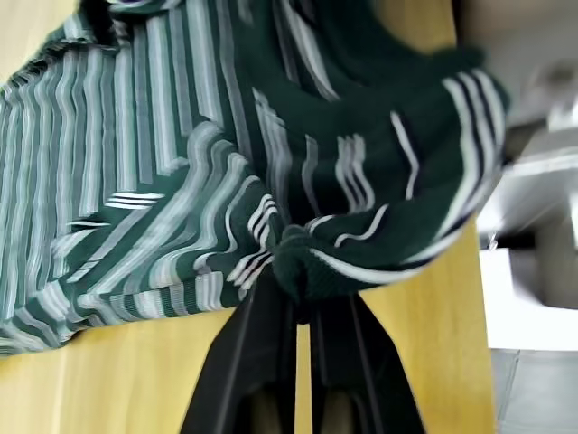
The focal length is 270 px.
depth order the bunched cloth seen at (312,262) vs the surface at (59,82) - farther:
the surface at (59,82)
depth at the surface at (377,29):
12.0 centimeters
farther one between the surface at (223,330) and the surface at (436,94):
the surface at (436,94)
